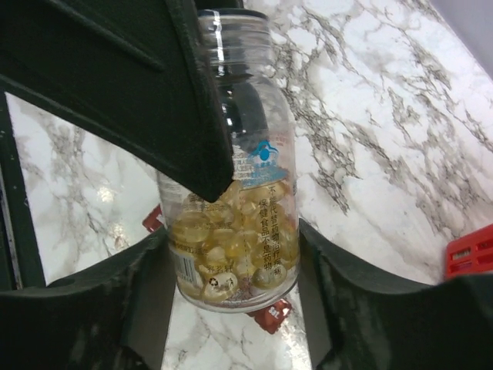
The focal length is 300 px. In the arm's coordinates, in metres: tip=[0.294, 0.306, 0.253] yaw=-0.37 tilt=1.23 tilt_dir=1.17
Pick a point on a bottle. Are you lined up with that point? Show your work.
Bottle: pixel (235, 248)
Where the gripper would land, going straight down: (236, 226)
Gap right in the image ~ -0.001 m
Gap up in the image ~ -0.017 m
Image right, in the arm's axes = (cos(yaw), sin(yaw)) = (cos(-0.37), sin(-0.37)) = (0.932, -0.362)
Image up, in the arm's axes = (-sin(yaw), cos(yaw)) = (0.362, 0.932)
Move = gap right * image right + gap up * image up = -0.001 * (0.932, -0.362) + (-0.017) * (0.362, 0.932) = (-0.007, -0.015) m
Target = tip + move = (0.294, 0.306) + (-0.007, -0.015) = (0.287, 0.291) m
Distance to move = sqrt((-0.007)**2 + (-0.015)**2) = 0.017 m
Lined up (within 0.02 m)? 0.017 < 0.02, so yes
